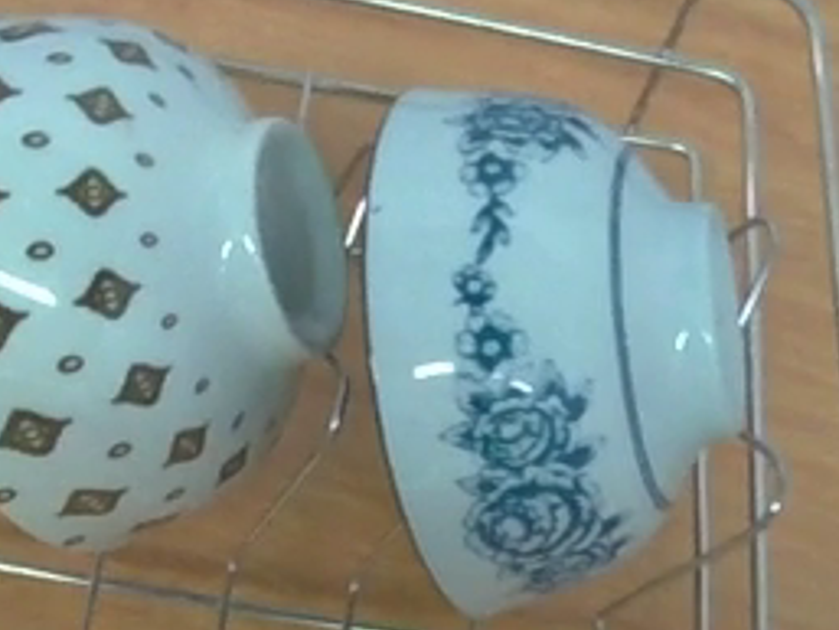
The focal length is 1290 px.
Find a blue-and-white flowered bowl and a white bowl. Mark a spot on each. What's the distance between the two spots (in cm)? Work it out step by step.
Blue-and-white flowered bowl: at (550, 301), depth ≈ 23.2 cm
White bowl: at (115, 246), depth ≈ 22.9 cm
Gap in the image plane ≈ 7.8 cm
Depth gap = 23.2 − 22.9 = 0.3 cm
Total distance = √(gap in the image plane² + depth gap²) = √(7.8² + 0.3²) = 7.8 cm
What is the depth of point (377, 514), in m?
0.35
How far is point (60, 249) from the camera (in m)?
0.23
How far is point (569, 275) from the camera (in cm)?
23.3
